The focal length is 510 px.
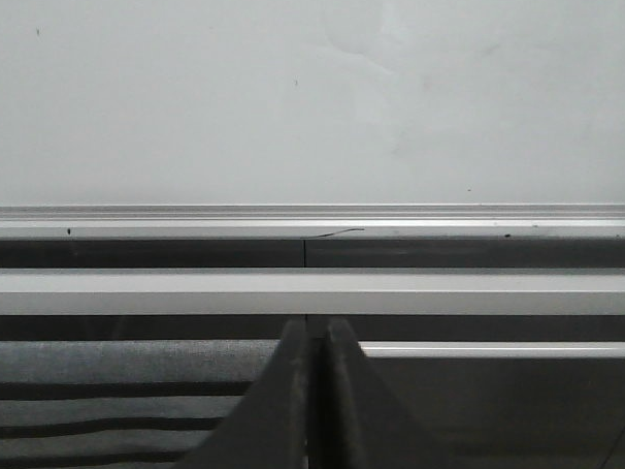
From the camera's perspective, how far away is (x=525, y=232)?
0.848ft

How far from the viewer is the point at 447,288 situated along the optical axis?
0.935 ft

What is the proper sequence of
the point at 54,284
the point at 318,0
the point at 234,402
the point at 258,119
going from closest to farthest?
the point at 318,0 → the point at 258,119 → the point at 54,284 → the point at 234,402

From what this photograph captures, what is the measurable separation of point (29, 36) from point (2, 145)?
0.056m

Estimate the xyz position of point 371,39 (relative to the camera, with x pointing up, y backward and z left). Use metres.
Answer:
(0.078, -0.201, -0.024)

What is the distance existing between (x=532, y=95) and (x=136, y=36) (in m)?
0.166

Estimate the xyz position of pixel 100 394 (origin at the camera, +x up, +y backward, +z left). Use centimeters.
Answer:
(-10.3, -34.1, 13.8)

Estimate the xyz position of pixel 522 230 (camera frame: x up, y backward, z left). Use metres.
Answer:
(0.002, -0.258, -0.106)

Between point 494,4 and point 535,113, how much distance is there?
0.053 metres

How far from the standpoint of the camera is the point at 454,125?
0.736 ft

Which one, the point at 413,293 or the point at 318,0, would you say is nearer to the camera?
the point at 318,0

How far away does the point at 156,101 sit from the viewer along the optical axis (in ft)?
0.718

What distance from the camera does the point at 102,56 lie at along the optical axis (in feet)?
0.679

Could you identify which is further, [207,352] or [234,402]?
[234,402]

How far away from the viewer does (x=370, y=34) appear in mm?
200

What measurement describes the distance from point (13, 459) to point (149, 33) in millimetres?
347

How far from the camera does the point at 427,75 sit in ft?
0.690

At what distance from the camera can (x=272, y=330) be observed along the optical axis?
31.2 centimetres

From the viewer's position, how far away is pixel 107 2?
19.4cm

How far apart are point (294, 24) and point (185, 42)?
0.045 m

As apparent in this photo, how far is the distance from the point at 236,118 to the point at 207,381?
0.615 feet

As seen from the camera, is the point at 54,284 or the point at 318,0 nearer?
the point at 318,0

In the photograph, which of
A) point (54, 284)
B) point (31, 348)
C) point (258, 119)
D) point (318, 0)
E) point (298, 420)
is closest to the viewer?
point (298, 420)
